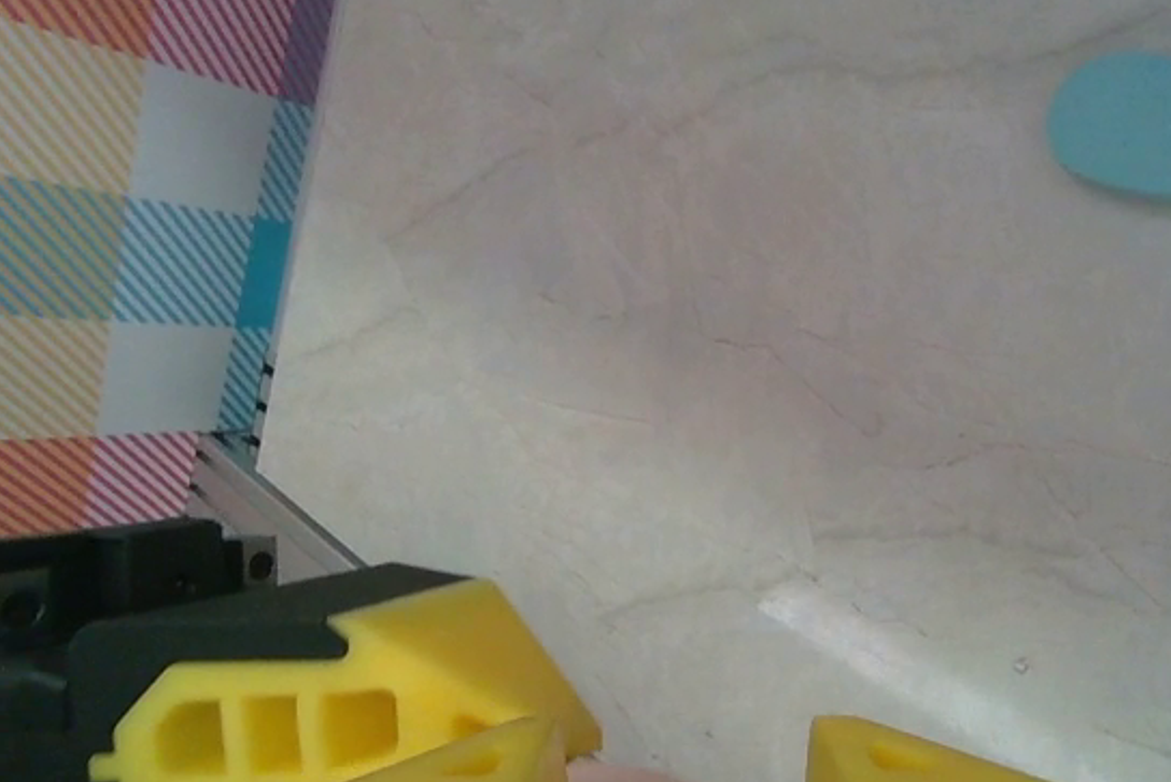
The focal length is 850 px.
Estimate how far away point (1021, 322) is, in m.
0.312
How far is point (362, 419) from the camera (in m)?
0.544
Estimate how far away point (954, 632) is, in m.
0.333
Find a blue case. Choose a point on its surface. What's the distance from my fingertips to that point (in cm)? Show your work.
Where the fingertips would meet: at (683, 761), depth ≈ 9.3 cm
Blue case: at (1148, 126), depth ≈ 26.5 cm
Ahead = object depth − fingertip depth = 26.5 − 9.3 = 17.2 cm
Right of the fingertips ≈ 15.0 cm
Down from the fingertips ≈ -13.5 cm
Total distance = √(ahead² + right² + down²) = √(17.2² + 15.0² + (-13.5)²) = 26.5 cm
